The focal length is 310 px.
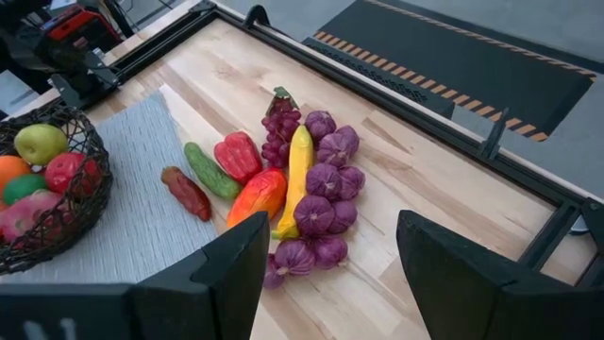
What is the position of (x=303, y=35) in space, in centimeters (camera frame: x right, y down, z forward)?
(-0.9, -97.3, 217.8)

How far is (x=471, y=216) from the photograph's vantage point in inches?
15.98

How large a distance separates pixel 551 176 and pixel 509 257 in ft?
0.410

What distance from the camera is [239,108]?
60.8 cm

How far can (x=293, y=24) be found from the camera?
7.493ft

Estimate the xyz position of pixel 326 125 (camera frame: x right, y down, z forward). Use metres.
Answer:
(0.032, -0.072, 0.465)

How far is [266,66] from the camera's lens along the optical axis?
2.155 feet

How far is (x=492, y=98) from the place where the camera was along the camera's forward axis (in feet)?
4.965

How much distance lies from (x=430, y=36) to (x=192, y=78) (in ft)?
5.449

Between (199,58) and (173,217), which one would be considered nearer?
(173,217)

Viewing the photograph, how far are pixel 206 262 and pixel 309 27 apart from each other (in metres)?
2.390

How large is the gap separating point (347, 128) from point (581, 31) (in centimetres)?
195.5

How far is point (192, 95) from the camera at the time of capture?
0.661m

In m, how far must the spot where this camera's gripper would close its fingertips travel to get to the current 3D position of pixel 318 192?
0.291

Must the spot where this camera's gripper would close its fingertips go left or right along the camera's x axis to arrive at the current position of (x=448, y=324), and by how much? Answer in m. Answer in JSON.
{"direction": "right", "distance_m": 0.025}

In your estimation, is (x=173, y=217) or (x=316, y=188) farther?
(x=173, y=217)

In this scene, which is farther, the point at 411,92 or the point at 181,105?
the point at 411,92

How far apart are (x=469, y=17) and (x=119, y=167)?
211.1 centimetres

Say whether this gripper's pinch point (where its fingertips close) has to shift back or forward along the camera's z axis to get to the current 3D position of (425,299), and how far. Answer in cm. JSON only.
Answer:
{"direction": "back", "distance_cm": 2.3}

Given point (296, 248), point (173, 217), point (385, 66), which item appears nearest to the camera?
point (296, 248)

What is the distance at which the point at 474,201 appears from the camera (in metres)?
0.416

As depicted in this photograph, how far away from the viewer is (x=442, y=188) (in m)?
0.435

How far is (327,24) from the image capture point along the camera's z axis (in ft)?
7.063

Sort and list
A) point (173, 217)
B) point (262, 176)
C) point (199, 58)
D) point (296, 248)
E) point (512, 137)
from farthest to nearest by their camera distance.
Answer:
1. point (512, 137)
2. point (199, 58)
3. point (173, 217)
4. point (262, 176)
5. point (296, 248)

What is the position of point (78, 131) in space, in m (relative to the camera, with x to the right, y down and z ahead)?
(-0.473, -0.086, 0.637)

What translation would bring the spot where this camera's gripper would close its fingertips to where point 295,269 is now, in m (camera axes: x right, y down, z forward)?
(-0.021, 0.095, 0.252)

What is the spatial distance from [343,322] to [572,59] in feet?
6.264
